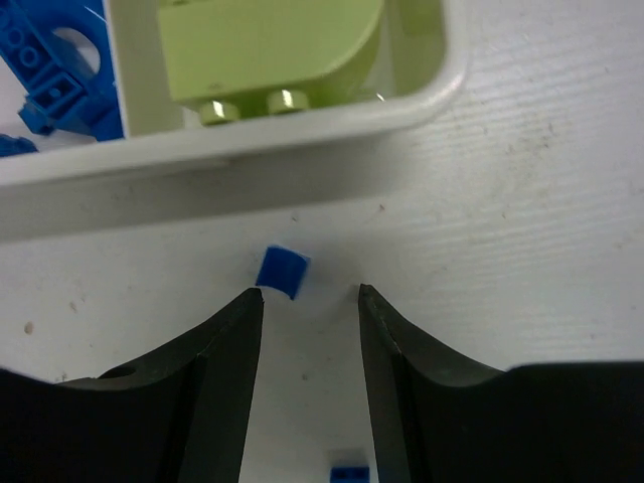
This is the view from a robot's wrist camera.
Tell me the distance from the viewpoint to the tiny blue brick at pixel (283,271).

~15.3cm

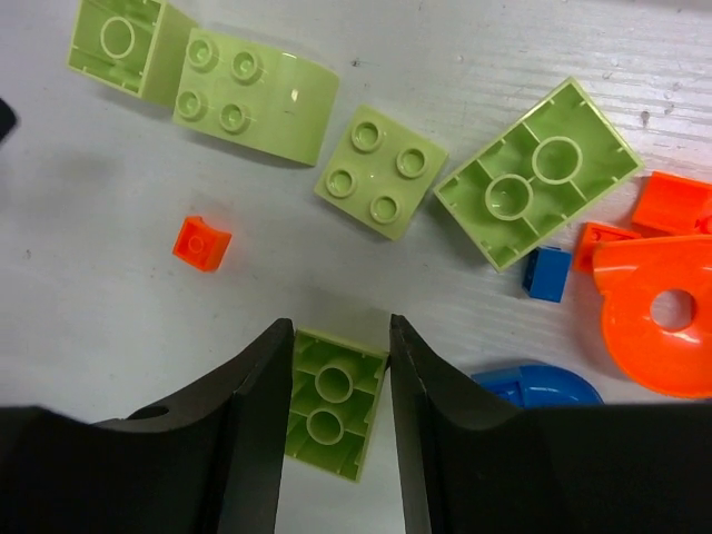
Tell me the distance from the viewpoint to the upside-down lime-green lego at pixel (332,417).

~14.4cm

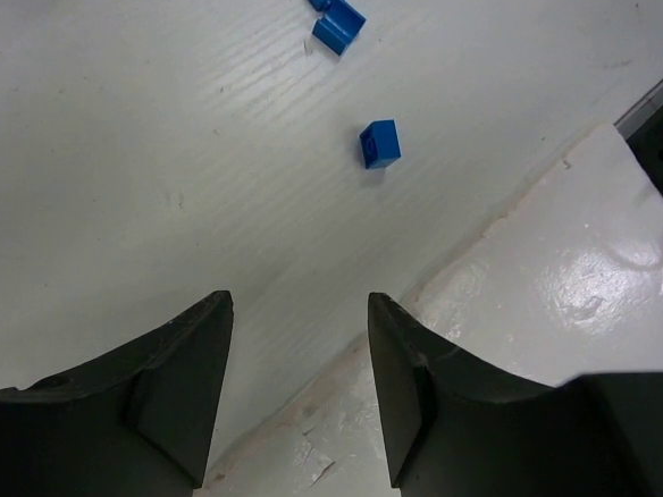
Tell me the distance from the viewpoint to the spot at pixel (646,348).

~21.7cm

